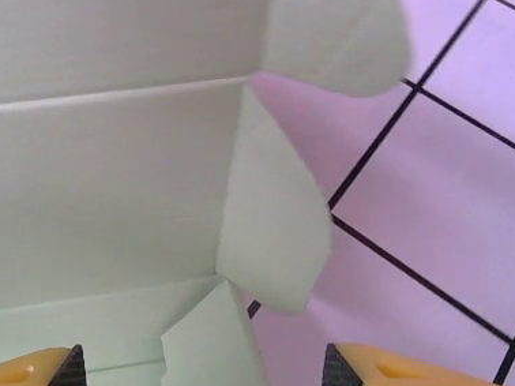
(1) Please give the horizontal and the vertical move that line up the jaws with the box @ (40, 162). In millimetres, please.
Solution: left by 40, up by 16
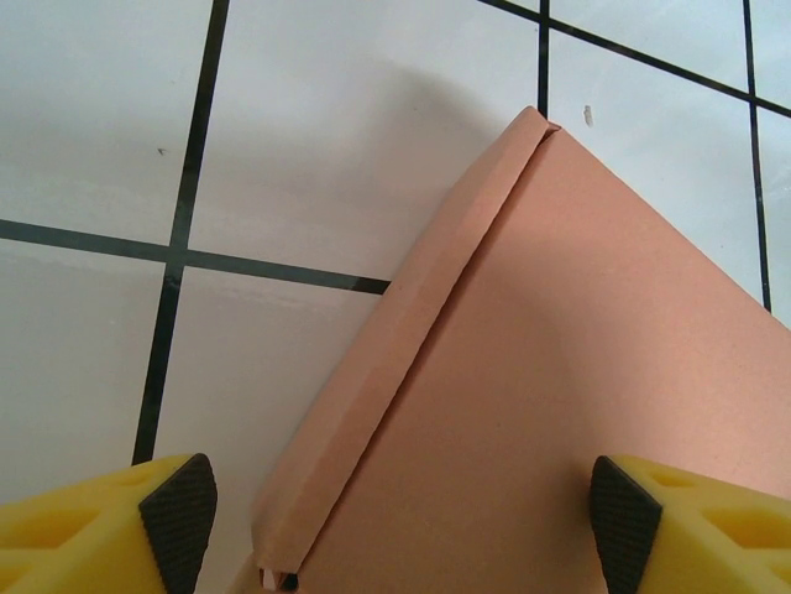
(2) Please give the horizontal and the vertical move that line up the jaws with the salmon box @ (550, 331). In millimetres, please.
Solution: right by 29, up by 24
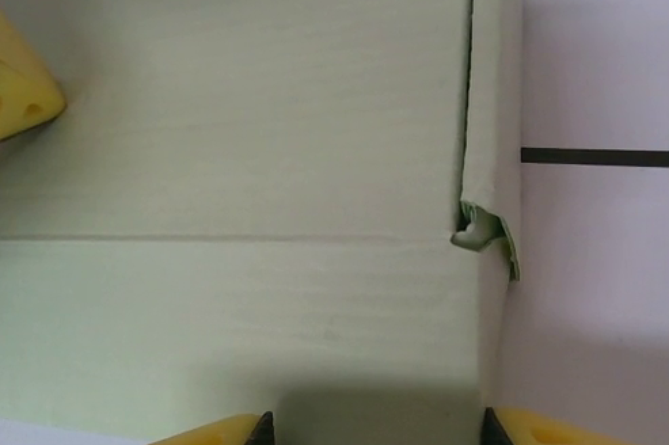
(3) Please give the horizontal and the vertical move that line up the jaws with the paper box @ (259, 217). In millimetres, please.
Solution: left by 22, up by 32
